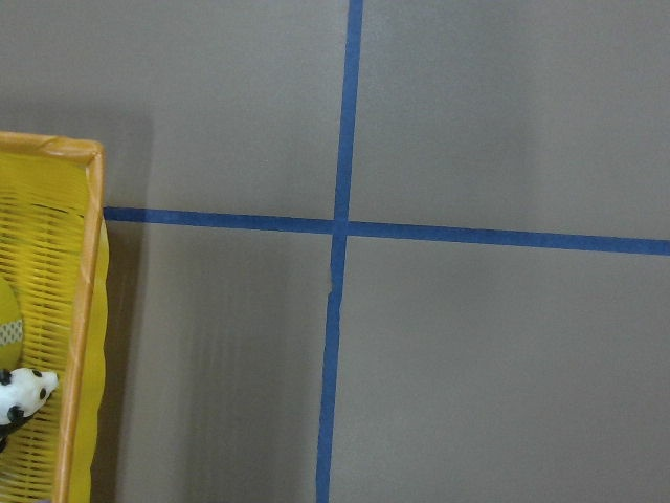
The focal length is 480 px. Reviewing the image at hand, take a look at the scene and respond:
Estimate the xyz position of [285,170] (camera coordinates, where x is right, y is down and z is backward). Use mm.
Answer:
(-36, -56, -340)

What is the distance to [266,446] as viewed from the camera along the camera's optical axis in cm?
33.7

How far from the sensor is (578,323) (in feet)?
1.069

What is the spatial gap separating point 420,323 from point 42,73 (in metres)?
0.328

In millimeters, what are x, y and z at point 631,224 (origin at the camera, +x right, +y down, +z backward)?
(198, -17, -325)

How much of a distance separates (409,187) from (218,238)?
0.139 metres

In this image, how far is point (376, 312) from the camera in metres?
0.335

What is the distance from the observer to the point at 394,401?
1.092 ft

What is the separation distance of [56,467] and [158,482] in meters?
0.084

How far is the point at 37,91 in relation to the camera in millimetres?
354

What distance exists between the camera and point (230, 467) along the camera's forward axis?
0.338 meters

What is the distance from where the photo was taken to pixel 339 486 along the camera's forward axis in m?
0.334

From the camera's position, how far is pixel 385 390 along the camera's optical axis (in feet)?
1.094

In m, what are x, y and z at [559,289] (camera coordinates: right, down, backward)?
(0.151, 0.027, -0.327)

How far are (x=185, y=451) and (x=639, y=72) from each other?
40.5 cm

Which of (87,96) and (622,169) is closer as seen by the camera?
(622,169)

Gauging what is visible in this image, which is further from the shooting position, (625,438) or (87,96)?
(87,96)

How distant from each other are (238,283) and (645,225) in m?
0.279

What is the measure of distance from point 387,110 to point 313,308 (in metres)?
0.147

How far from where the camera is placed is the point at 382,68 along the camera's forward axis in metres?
0.338
